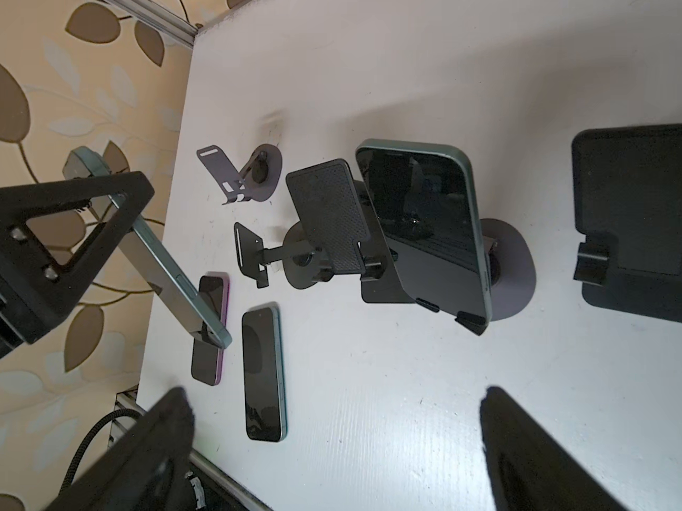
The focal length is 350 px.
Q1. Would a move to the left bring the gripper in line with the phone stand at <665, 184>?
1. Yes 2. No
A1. 2

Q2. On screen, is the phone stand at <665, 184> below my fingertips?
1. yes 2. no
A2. 2

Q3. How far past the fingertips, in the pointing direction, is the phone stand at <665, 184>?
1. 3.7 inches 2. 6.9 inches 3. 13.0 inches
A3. 1

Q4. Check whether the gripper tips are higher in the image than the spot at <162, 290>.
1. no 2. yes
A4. 1

